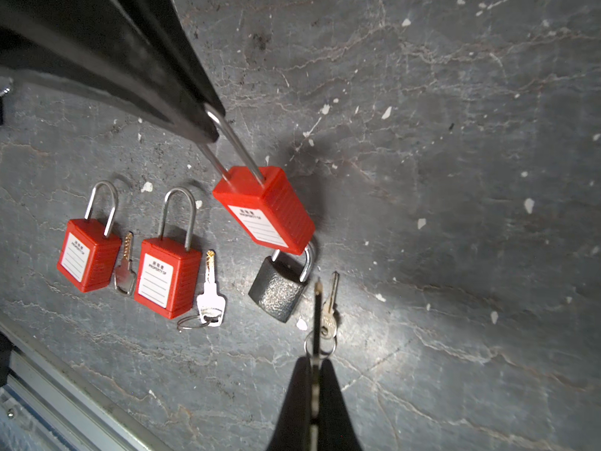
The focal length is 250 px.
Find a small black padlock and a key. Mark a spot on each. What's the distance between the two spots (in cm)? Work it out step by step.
Small black padlock: pixel (278, 287), depth ≈ 16.0 cm
Key: pixel (125, 276), depth ≈ 21.8 cm
Offset across the image ≈ 14.0 cm
Depth offset = 21.8 - 16.0 = 5.8 cm
Total distance = √(offset across the image² + depth offset²) = √(14.0² + 5.8²) = 15.2 cm
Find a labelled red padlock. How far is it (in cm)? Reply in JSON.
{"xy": [90, 249], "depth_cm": 20.3}
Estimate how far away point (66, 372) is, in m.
0.258
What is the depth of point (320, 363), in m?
0.089
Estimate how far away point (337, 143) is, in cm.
15.5
